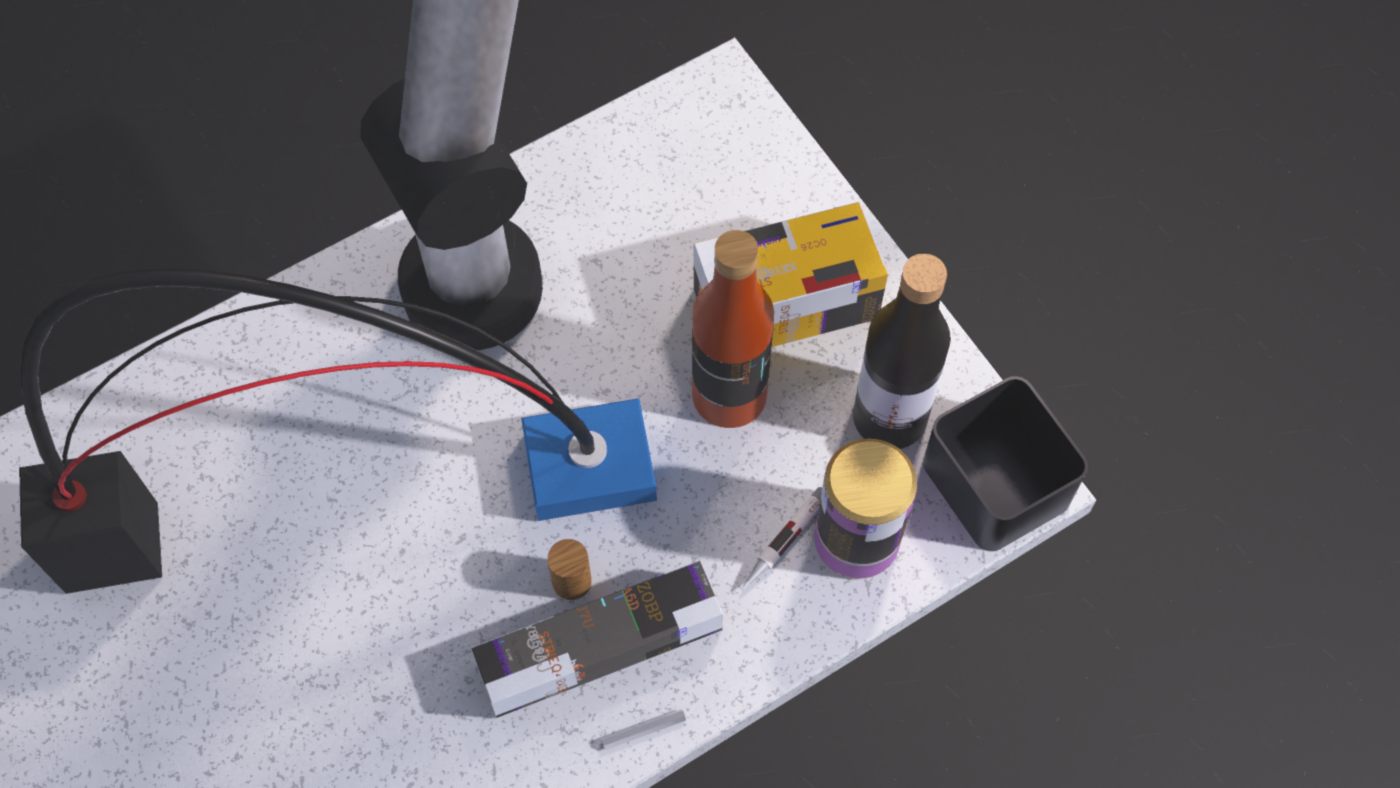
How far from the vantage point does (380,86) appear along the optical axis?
2.401m

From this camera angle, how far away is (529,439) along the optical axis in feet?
4.511

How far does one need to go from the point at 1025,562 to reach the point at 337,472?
3.243ft

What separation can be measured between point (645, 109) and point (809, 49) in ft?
3.058

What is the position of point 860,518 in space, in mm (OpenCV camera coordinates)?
(113, 88, 1256)

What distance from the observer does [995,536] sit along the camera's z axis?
52.93 inches

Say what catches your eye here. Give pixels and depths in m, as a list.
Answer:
- bin [1003, 463]: 1.402 m

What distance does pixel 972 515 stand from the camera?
4.436ft

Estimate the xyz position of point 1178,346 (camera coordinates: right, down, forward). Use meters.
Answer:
(0.600, -0.060, 2.238)

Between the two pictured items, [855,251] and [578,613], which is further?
[855,251]

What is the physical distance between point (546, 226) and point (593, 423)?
0.205 meters

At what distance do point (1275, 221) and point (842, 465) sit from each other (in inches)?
49.58

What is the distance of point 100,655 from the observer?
133.4 cm

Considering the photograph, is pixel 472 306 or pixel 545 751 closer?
pixel 545 751

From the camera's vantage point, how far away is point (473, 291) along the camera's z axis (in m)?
1.403

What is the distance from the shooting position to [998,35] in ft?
8.013

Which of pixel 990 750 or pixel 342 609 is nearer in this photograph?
pixel 342 609

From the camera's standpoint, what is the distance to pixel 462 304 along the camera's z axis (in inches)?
55.94
